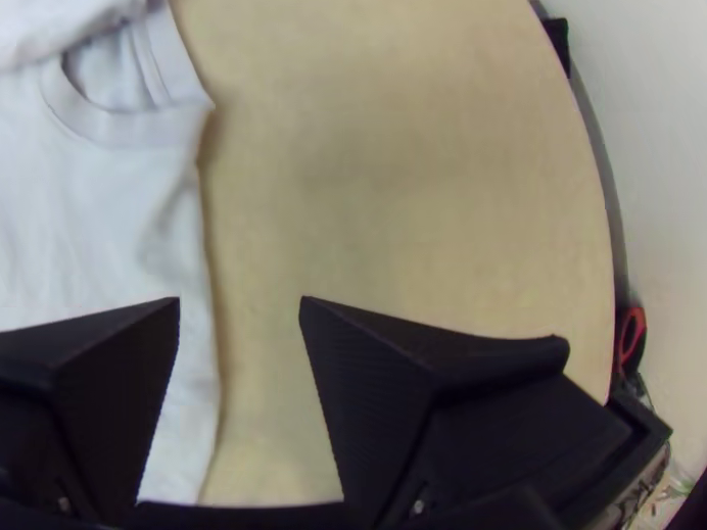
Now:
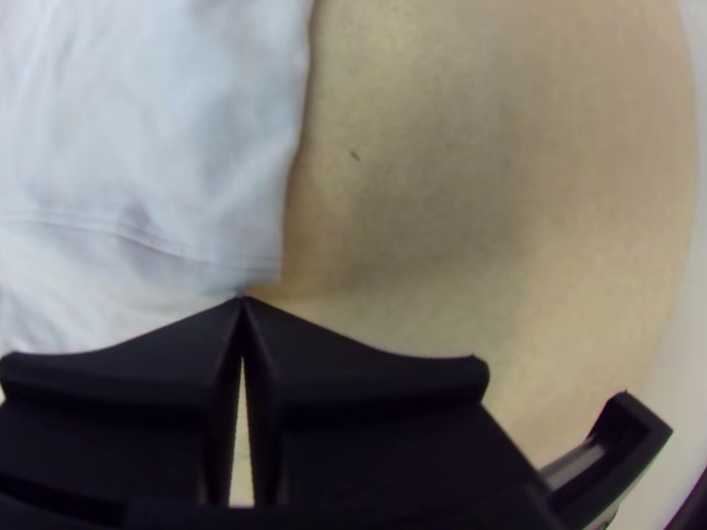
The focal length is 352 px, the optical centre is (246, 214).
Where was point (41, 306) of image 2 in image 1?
hidden
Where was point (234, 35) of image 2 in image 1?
[165, 257]
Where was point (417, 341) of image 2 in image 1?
hidden
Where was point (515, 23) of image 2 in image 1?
[349, 176]
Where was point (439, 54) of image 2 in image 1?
[293, 229]
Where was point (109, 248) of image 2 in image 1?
hidden
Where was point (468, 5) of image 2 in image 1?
[308, 182]
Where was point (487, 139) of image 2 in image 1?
[342, 269]
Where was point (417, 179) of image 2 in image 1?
[298, 312]
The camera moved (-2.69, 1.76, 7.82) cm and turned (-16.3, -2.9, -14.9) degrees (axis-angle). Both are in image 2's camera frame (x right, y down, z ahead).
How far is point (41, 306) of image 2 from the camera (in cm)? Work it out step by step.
Match in image 1: hidden, so can't triangulate
Estimated depth ≈ 13.1 cm
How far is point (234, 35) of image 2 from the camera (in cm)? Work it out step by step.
Match in image 1: (165, 257)
Lens distortion: too large to triangulate
Estimated depth ≈ 10.0 cm
